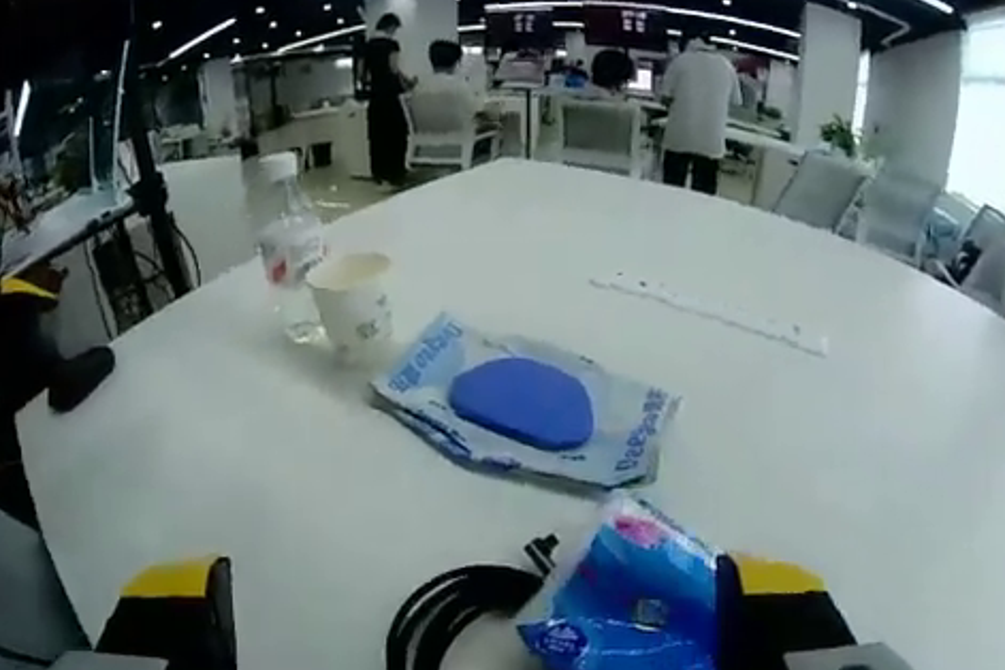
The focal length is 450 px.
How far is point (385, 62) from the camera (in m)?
2.82
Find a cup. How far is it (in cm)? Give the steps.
Position in the image: (348, 282)
Endpoints: (318, 309), (388, 306)
Size in pixels = sqrt((388 - 318)**2 + (309 - 306)**2) = 70 px
True size ~ 5.8 cm
Depth = focal length * true size / size in pixels = 450 * 5.8 / 70 = 37.3 cm
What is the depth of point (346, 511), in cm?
26.7
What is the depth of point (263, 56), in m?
4.25
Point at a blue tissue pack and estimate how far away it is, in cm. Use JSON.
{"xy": [619, 624], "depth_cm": 16.8}
